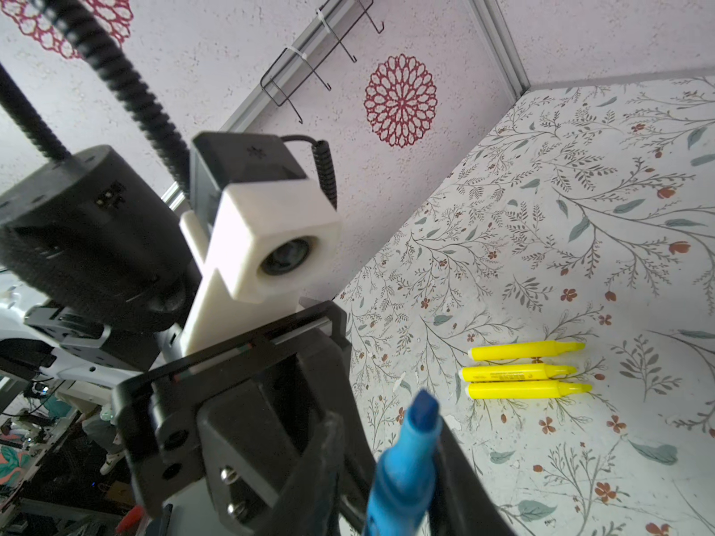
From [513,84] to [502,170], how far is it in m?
0.30

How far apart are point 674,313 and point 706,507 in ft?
0.46

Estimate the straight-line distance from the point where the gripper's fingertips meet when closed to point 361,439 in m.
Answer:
0.03

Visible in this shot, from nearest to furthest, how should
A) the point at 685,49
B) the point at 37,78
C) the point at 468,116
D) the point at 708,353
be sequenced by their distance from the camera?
the point at 708,353 → the point at 685,49 → the point at 37,78 → the point at 468,116

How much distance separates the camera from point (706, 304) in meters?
0.23

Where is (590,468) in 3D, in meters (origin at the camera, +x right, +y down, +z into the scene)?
(0.195, 0.156, 0.236)

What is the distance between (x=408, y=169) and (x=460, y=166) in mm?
127

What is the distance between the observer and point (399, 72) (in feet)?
2.06

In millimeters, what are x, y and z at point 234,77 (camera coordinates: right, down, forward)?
(-226, -330, 571)

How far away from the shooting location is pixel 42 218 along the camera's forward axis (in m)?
0.12

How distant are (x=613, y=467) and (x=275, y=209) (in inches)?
12.44

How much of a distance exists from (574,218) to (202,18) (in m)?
0.67

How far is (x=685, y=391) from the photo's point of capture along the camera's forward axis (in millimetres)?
218

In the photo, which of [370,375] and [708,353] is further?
[370,375]

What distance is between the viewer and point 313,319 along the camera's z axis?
0.15 m

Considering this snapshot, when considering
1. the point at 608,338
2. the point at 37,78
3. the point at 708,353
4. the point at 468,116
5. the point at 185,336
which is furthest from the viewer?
the point at 468,116

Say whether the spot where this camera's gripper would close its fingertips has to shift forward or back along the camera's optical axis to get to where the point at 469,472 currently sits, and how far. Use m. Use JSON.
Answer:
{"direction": "back", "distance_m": 0.027}

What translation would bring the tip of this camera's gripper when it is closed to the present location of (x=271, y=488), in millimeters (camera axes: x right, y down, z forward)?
(-34, 13, -2)

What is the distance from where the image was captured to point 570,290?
32.6 centimetres

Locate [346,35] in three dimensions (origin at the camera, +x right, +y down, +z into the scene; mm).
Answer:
(-18, -421, 578)

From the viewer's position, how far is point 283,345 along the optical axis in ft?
0.43

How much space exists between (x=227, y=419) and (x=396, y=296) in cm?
46.5

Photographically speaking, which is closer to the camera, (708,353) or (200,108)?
(708,353)

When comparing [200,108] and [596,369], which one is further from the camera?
[200,108]

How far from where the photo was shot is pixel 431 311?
46.9cm

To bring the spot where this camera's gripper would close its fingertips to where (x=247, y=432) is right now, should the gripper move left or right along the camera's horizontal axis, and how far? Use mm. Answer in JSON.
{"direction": "left", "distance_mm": 44}

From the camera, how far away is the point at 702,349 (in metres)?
0.22
